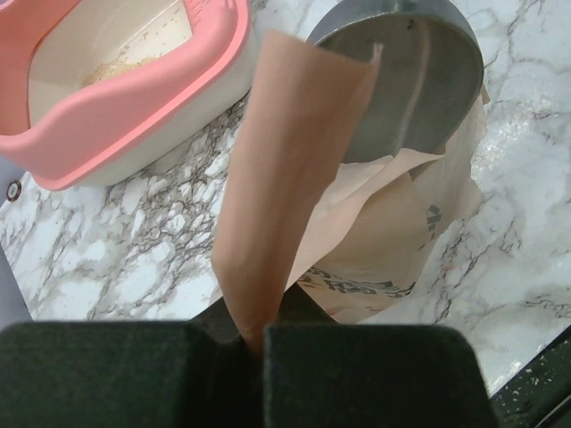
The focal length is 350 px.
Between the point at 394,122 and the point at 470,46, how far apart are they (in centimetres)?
4.8

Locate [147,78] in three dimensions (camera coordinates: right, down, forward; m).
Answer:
(-0.144, -0.143, 0.356)

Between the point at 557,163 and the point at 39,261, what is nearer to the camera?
the point at 557,163

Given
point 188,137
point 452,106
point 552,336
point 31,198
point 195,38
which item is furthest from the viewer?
point 31,198

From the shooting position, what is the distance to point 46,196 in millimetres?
586

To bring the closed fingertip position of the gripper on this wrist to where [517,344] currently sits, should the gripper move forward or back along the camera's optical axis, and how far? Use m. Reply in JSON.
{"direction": "forward", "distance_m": 0.130}

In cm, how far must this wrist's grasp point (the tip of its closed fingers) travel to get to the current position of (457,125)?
10.5

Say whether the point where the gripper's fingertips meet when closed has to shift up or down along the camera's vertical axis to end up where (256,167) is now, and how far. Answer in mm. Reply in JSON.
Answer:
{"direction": "up", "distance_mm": 28}

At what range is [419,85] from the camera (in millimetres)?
153

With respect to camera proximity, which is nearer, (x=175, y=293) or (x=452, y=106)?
(x=452, y=106)

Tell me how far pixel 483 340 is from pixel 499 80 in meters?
0.235

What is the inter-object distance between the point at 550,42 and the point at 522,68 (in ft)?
0.099

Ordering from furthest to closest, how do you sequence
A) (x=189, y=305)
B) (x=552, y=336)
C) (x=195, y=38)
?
(x=189, y=305), (x=195, y=38), (x=552, y=336)

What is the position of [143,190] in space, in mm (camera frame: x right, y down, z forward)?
(-204, -39, 490)

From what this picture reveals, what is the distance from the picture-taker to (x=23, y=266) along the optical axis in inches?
22.73

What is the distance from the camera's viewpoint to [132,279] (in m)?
0.468

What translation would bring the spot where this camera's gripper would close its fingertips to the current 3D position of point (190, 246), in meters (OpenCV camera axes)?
(-0.115, 0.017, 0.287)

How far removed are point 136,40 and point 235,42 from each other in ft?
0.961

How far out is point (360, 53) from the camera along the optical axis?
0.448 feet

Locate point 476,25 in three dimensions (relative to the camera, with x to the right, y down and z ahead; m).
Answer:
(0.186, -0.190, 0.340)

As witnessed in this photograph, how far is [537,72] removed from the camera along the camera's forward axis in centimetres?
31.0

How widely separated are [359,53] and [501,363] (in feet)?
0.905

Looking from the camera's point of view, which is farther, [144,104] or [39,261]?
[39,261]

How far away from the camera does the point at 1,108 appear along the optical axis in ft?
1.457

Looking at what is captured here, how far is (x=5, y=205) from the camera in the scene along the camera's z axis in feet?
2.082

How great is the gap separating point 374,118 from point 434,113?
28mm

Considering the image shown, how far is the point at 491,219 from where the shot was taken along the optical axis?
0.997ft
